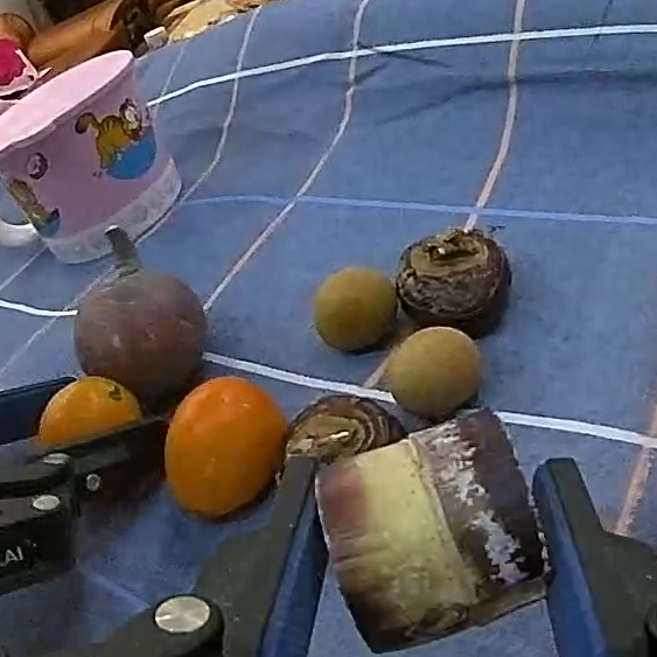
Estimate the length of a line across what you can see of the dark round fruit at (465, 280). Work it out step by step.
Physical span ≈ 3.6 cm
Edges: (399, 267), (509, 289)
Apparent span = √((509 - 399)² + (289 - 267)²) = 112 px
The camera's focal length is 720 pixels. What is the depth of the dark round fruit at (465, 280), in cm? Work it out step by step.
Depth = focal length · physical span / apparent span = 720 · 3.6 / 112 = 23.1 cm
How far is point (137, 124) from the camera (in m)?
0.342
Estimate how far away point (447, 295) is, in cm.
22.2
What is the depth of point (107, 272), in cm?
33.3
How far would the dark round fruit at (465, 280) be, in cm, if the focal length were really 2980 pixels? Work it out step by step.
Depth = focal length · physical span / apparent span = 2980 · 3.6 / 112 = 95.8 cm
